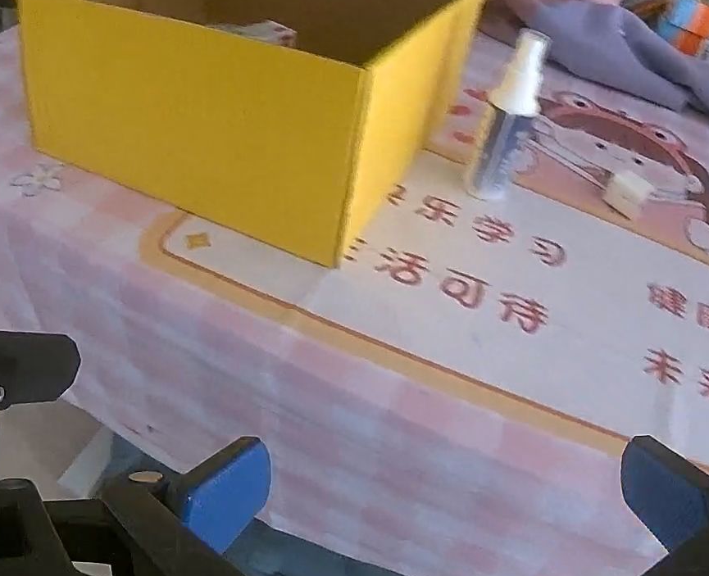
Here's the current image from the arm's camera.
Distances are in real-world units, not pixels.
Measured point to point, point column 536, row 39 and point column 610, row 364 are 19.5cm apart.
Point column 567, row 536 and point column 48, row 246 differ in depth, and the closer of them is point column 567, row 536.
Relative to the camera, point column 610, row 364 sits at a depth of 31.0cm.
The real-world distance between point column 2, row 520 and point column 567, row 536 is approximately 26.5cm.
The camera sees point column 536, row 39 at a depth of 33.2cm.
